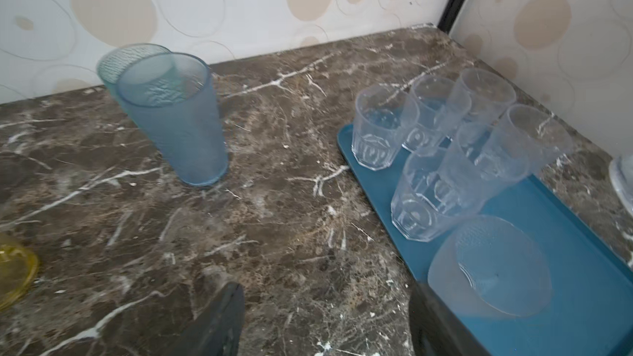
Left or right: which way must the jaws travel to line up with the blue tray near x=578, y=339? Right!
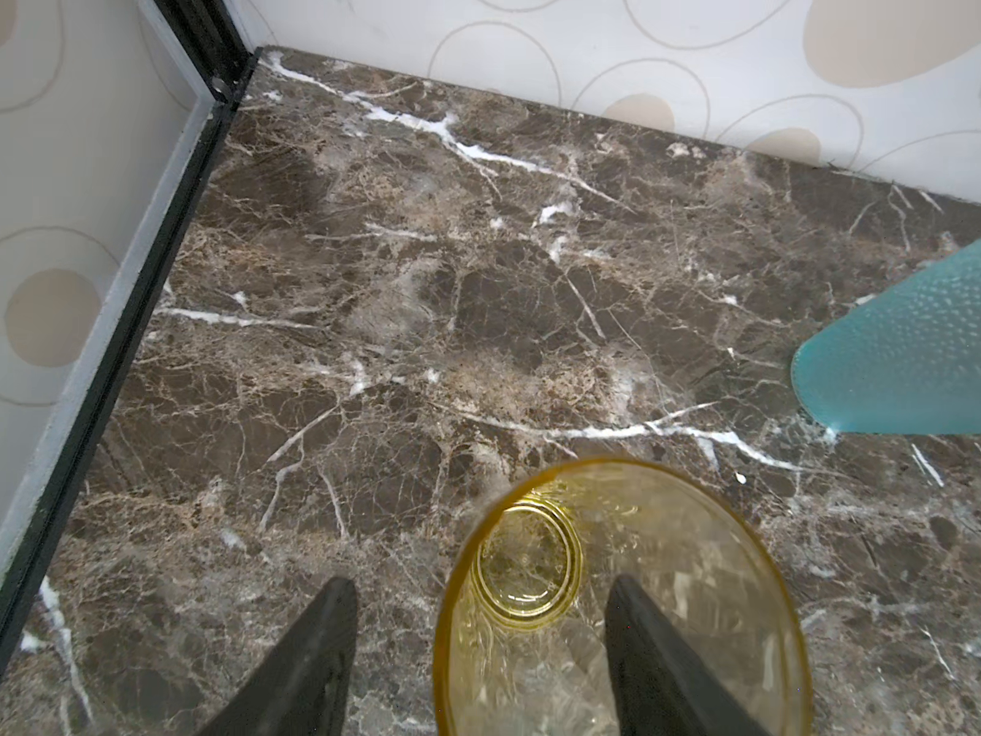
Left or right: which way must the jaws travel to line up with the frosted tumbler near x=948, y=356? Right!
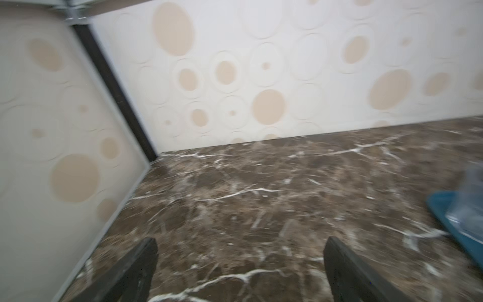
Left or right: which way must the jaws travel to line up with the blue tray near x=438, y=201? Right!
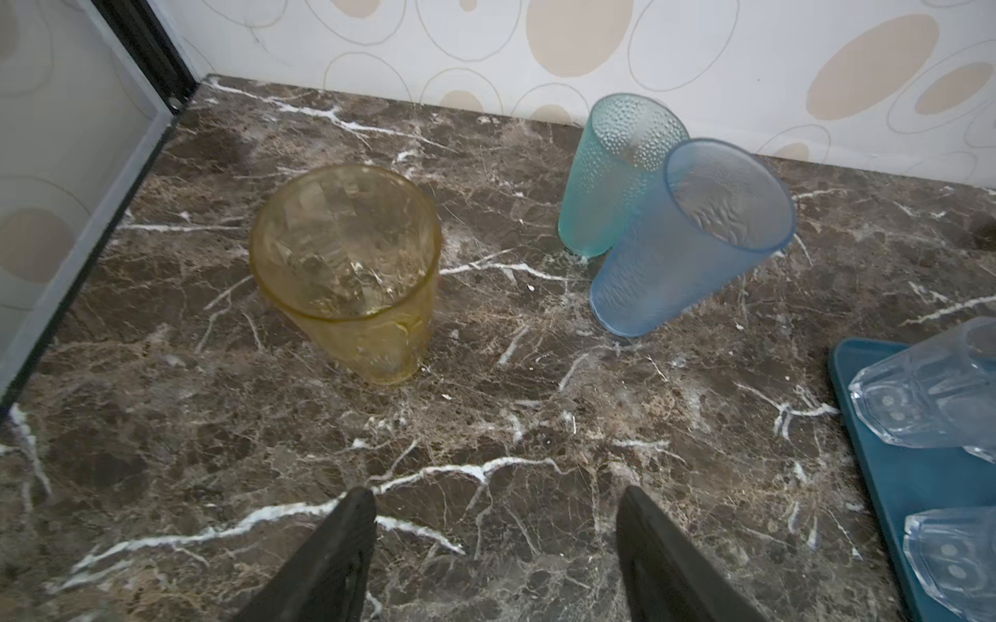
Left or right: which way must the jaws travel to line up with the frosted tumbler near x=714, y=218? Right!
